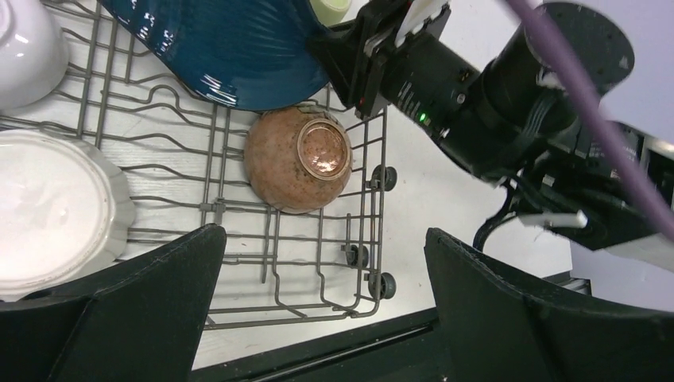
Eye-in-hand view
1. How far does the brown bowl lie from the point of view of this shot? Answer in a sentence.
It's about 34.7 cm away.
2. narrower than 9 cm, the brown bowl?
nope
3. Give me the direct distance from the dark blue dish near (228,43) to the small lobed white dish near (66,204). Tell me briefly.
Around 19.6 cm.
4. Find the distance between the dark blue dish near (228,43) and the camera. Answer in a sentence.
I'd say 32.7 cm.
